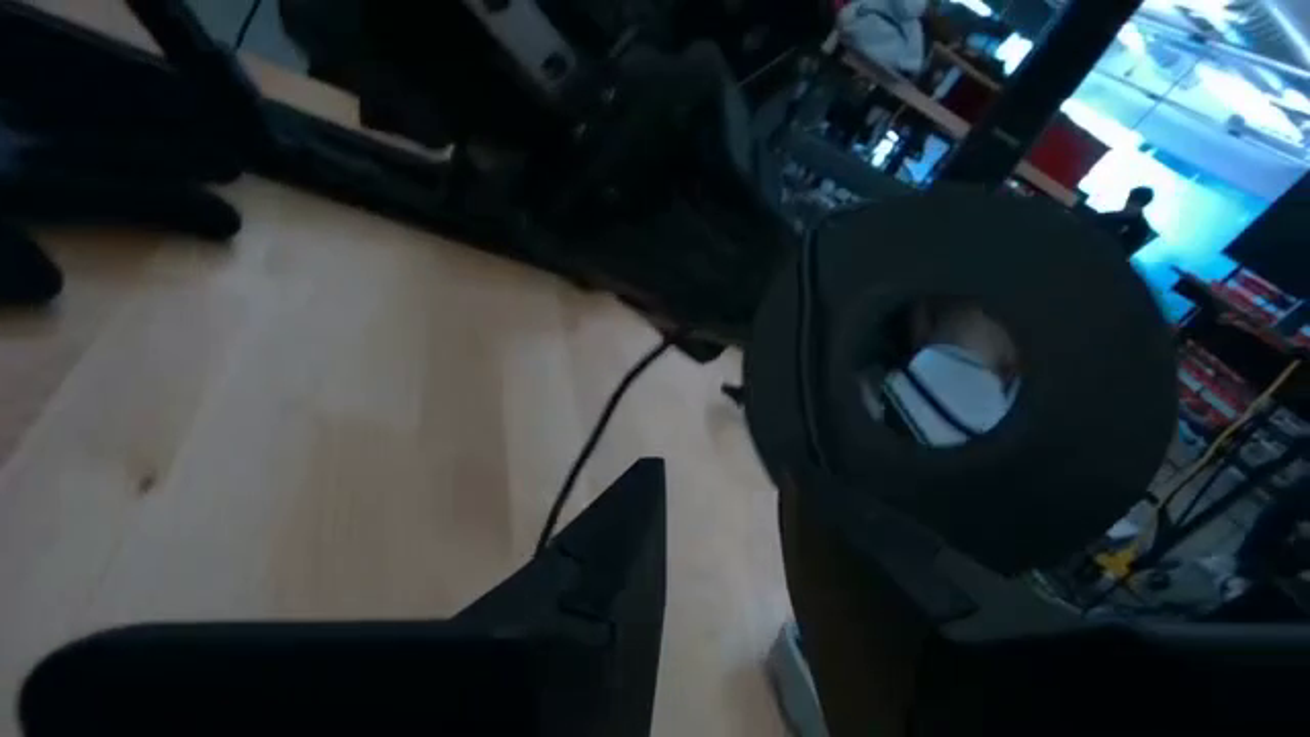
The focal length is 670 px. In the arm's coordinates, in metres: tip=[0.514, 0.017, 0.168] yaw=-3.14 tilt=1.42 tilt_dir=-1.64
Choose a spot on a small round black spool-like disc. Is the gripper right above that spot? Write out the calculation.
Small round black spool-like disc: at (1020, 492)
Spot straight below the gripper: below the image
Error right in the image ~ 0.036 m
Error up in the image ~ -0.008 m, ignoring height (the point only appears above the landing spot because of the viewpoint)
Image right, in the arm's axes = (cos(yaw), sin(yaw)) = (cos(-3.14), sin(-3.14)) = (-1.000, -0.002)
Image up, in the arm's axes = (-sin(yaw), cos(yaw)) = (0.002, -1.000)
Move = error right * image right + error up * image up = 0.036 * (-1.000, -0.002) + (-0.008) * (0.002, -1.000) = (-0.036, 0.008) m
Goal = tip + move = (0.514, 0.017) + (-0.036, 0.008) = (0.478, 0.025) m
Length of the move = sqrt((-0.036)**2 + 0.008**2) = 0.037 m
Lined up (within 0.02 m)? 0.037 >= 0.02, so no
